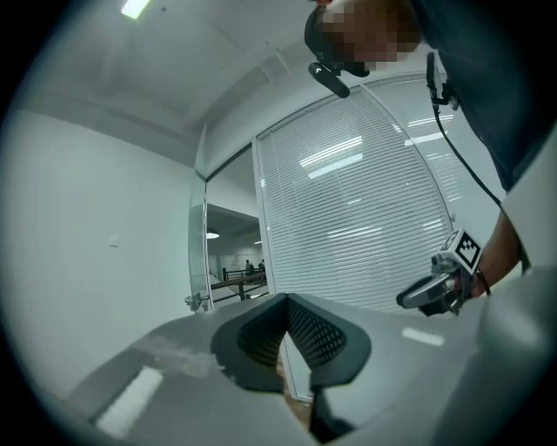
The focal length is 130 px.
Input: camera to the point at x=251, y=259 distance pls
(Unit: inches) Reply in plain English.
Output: Seen from the camera, the point at x=251, y=259 lies at a depth of 137.9in.
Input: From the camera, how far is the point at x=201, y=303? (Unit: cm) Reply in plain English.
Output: From where the picture was taken, the point at x=201, y=303 is about 57.8cm away.
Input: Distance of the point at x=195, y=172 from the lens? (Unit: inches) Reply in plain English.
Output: The range from the camera to the point at x=195, y=172 is 28.8in.
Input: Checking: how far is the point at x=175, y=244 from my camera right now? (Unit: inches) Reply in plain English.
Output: Looking through the camera, the point at x=175, y=244 is about 44.8in away.
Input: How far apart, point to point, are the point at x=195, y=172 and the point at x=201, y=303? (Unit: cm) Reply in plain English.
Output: The actual distance between the point at x=195, y=172 and the point at x=201, y=303 is close to 78.3cm.
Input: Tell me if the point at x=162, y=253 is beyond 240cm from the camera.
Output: No
